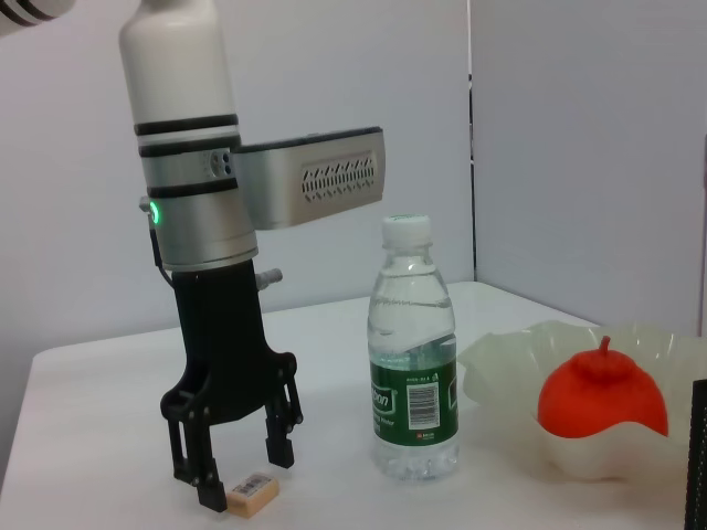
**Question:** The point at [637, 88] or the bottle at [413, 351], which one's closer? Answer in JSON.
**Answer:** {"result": "bottle at [413, 351]"}

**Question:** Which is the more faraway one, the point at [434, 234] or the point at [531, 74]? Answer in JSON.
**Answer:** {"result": "point at [434, 234]"}

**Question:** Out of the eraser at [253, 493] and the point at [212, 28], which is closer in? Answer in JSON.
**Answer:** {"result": "point at [212, 28]"}

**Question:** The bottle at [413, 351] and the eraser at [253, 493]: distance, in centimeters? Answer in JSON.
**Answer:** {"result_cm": 13.7}

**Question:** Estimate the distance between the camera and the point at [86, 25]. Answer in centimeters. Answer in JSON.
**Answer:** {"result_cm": 76.9}

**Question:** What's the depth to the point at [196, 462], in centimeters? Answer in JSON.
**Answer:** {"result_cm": 40.1}

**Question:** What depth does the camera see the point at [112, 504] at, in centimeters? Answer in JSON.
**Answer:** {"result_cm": 45.5}

